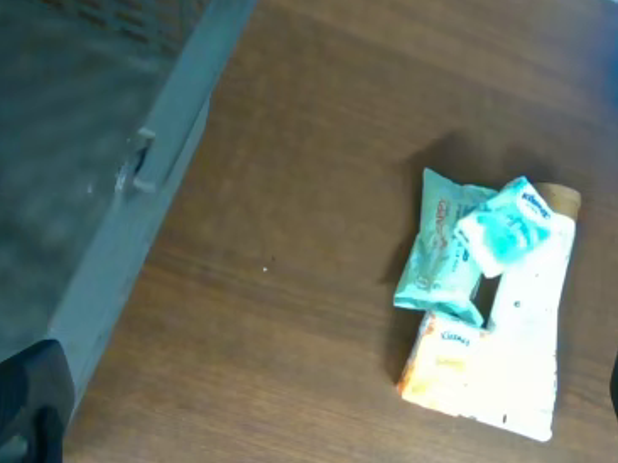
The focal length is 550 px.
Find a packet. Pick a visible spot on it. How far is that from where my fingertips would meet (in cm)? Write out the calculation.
Where the fingertips would meet: at (340, 368), depth ≈ 9.5 cm
Packet: at (439, 279), depth ≈ 47.3 cm
Forward = object depth - fingertip depth = 47.3 - 9.5 = 37.8 cm
Right of the fingertips ≈ 8.2 cm
Down from the fingertips ≈ 5.7 cm
Total distance = √(forward² + right² + down²) = √(37.8² + 8.2² + 5.7²) = 39.1 cm
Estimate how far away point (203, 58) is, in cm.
21.2
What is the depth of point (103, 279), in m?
0.196
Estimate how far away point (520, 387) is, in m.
0.455
